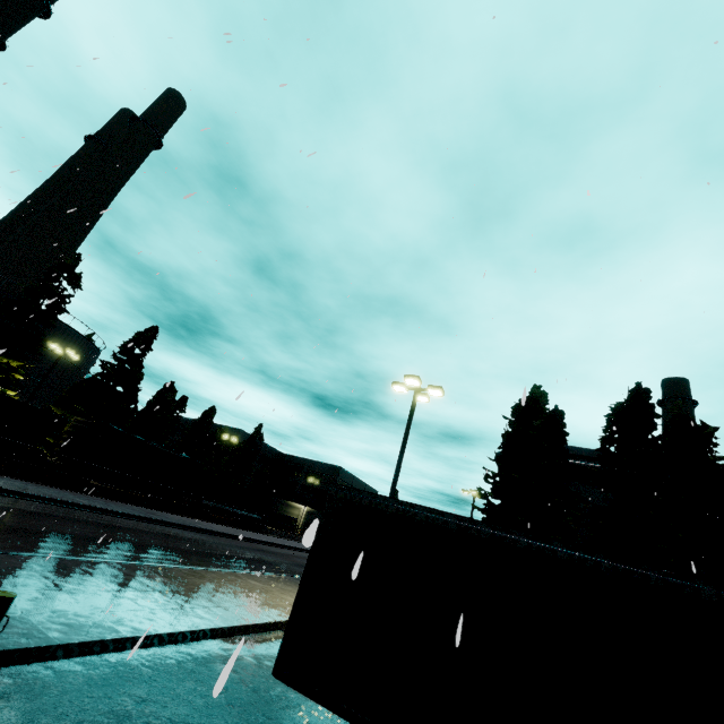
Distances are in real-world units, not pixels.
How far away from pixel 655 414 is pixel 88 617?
74.3 feet

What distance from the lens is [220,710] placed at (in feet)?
19.0

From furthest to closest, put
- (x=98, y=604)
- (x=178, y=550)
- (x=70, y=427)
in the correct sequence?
(x=70, y=427) > (x=178, y=550) > (x=98, y=604)

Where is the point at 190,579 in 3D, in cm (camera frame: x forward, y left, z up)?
(1236, 585, -743)

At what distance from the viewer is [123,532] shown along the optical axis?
18.4 metres

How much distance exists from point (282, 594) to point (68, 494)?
1762cm

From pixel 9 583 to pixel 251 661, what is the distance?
528 centimetres

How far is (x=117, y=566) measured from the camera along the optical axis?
11141 mm

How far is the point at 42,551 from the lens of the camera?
11164mm

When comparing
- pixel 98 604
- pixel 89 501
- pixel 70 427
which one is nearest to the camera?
pixel 98 604

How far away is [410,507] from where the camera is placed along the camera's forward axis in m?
5.36

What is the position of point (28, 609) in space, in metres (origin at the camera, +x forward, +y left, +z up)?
(6.66, 6.13, -4.54)

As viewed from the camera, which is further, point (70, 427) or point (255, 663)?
point (70, 427)

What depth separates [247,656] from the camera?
26.8 ft

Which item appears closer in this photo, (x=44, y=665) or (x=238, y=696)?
(x=44, y=665)

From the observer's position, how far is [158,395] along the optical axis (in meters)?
60.9

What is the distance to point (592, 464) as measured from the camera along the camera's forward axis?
31797 millimetres

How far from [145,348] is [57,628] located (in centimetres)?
4057

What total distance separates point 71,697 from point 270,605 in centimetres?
834

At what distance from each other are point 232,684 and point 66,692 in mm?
2773

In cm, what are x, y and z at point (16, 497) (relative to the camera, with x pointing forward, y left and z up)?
(1798, 1717, -672)

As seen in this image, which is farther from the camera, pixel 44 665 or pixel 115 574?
pixel 115 574

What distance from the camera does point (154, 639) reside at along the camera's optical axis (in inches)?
289
